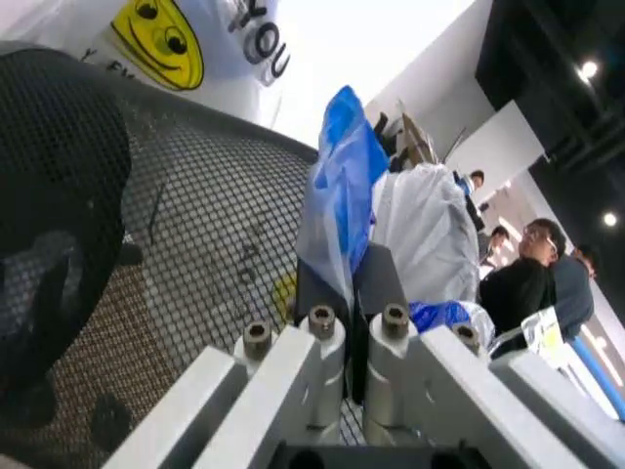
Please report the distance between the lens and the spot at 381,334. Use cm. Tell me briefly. The camera is separated from the spot at 381,334 by 9.8 centimeters.
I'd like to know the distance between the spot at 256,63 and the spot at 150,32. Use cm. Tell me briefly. Taking depth into account, the spot at 256,63 and the spot at 150,32 are 11.0 centimeters apart.
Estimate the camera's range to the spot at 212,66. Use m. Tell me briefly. The distance between the lens and the spot at 212,66 is 0.355 meters.
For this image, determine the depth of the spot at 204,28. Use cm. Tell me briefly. Looking through the camera, the spot at 204,28 is about 33.6 centimeters away.
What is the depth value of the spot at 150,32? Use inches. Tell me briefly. Seen from the camera, the spot at 150,32 lies at a depth of 12.9 inches.
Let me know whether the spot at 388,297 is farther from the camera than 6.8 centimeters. yes
